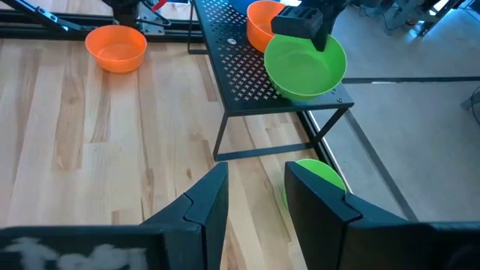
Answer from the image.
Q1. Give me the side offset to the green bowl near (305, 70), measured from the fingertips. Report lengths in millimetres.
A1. 96 mm right.

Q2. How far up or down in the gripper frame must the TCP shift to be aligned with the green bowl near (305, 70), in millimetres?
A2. 12 mm up.

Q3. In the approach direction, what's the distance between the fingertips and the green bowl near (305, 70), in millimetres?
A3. Approximately 308 mm.

